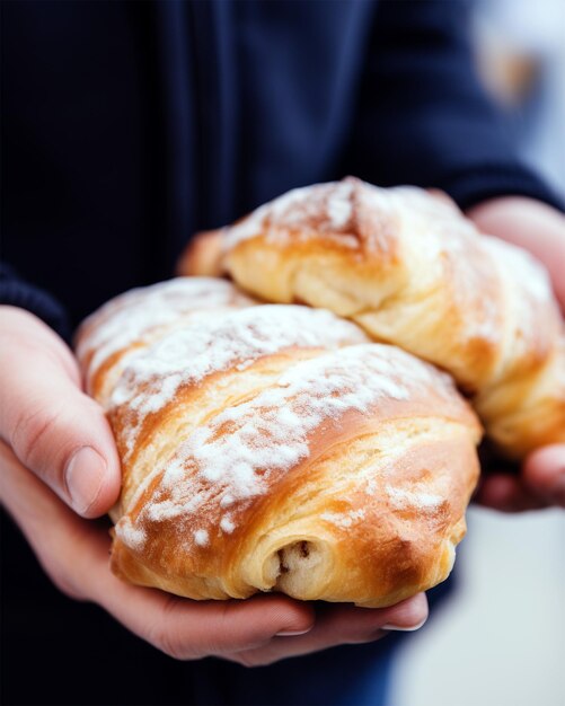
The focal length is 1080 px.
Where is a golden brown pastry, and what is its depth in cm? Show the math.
Pixel: (282, 457)
Edge pixels: (106, 409), (465, 504)
Apparent span = √((465 - 106)² + (504 - 409)²) = 371 px
Actual span ≈ 10.3 cm
Distance from the camera = focal length × actual span / apparent span = 1080 × 10.3 / 371 = 30.0 cm
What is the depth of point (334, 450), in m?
0.296
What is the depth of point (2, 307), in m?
0.370
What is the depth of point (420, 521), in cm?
29.5
